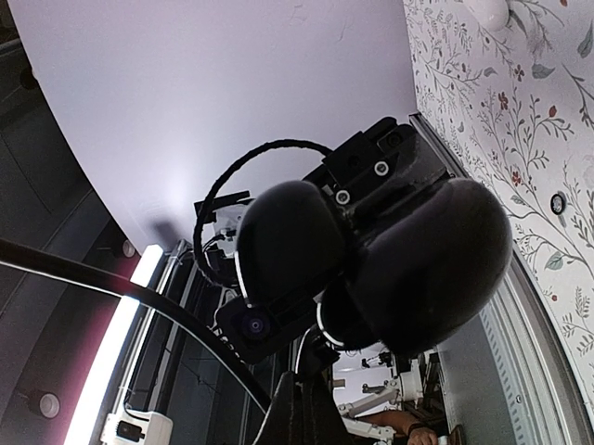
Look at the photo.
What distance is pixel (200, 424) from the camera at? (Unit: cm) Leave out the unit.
303.0

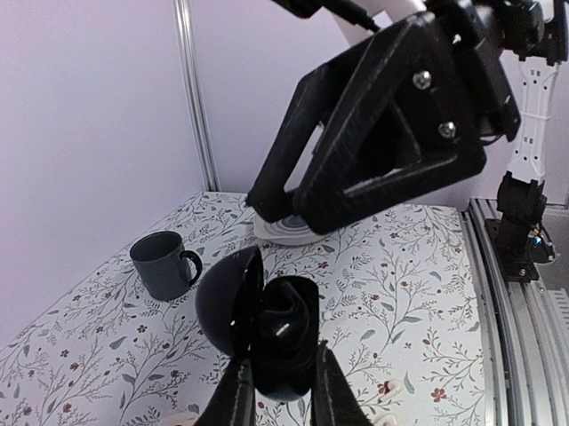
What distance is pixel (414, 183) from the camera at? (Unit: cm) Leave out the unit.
9.9

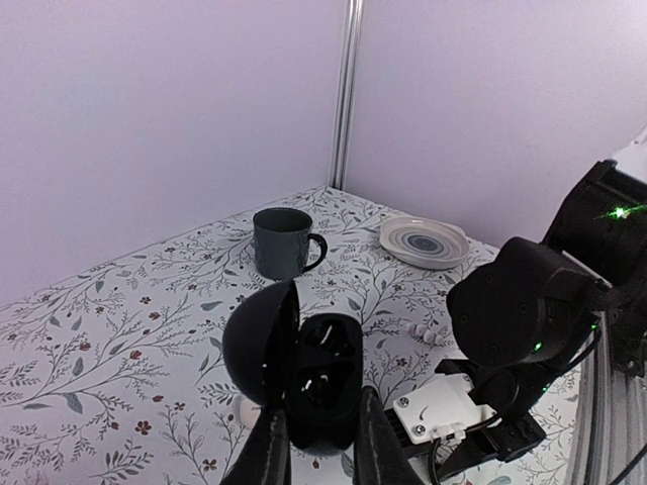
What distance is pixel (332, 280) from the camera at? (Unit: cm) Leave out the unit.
54.4

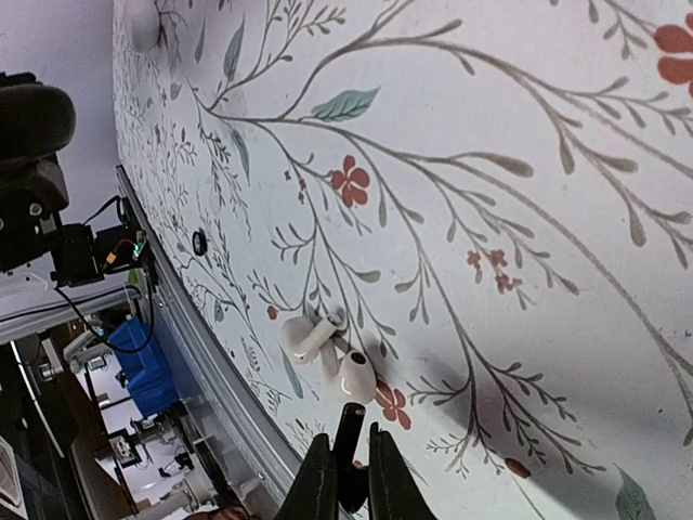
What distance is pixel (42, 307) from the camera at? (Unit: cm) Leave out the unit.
65.0

